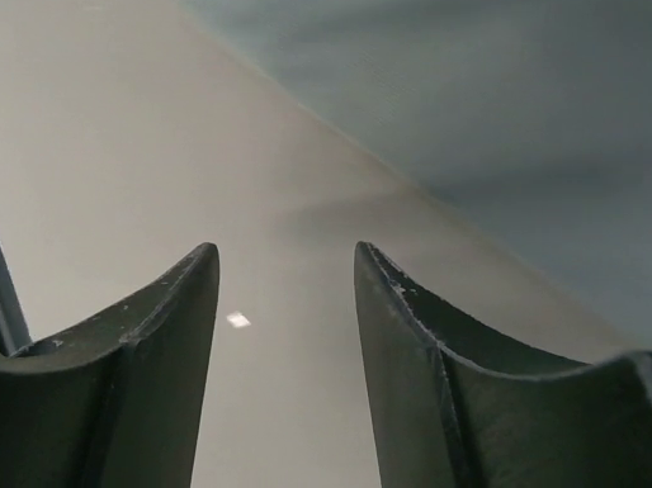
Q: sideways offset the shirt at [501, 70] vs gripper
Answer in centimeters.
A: Right 6.4 cm.
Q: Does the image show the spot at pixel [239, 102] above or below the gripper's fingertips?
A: Above.
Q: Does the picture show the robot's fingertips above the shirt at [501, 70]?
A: No.
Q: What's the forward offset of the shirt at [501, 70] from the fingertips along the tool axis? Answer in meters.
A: 0.041 m.
